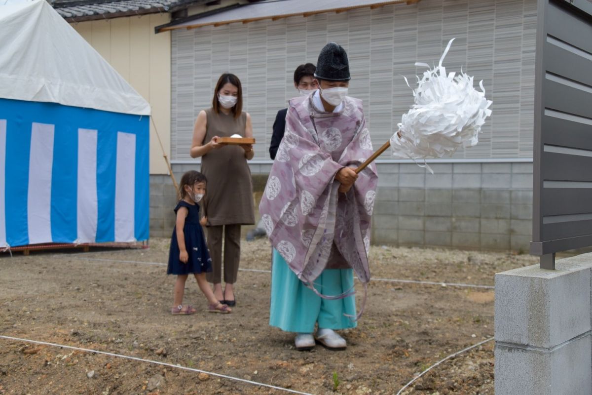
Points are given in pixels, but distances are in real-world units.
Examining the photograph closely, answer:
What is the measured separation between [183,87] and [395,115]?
3384mm

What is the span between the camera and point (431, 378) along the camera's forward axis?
9.67 feet

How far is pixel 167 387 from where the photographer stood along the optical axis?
2871 millimetres

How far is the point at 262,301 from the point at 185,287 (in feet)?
2.87

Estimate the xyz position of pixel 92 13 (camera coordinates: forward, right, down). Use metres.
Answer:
(9.62, -3.18, -2.89)

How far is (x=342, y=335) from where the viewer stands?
379 centimetres

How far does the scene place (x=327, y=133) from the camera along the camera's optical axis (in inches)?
134

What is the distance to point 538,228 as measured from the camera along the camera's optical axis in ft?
7.63

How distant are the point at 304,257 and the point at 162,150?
638 centimetres

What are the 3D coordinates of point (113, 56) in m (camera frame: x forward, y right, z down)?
(9.77, -2.91, -2.25)

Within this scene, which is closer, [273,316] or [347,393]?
[347,393]

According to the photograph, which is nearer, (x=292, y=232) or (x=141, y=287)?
(x=292, y=232)

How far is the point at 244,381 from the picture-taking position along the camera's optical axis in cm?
290

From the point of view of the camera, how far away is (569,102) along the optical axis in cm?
250

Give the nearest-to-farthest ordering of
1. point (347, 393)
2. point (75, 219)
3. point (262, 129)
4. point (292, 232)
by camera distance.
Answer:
point (347, 393) → point (292, 232) → point (75, 219) → point (262, 129)

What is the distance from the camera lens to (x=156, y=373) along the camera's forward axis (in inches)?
117

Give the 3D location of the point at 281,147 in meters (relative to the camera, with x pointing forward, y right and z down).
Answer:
(3.47, -0.08, -0.28)

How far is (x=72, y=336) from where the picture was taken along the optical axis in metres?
3.49

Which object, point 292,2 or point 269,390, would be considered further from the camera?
point 292,2

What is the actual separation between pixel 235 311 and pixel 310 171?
62.8 inches

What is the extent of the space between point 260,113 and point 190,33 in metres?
1.72

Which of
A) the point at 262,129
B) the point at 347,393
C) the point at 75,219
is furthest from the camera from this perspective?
the point at 262,129

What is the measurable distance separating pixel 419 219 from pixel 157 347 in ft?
17.1
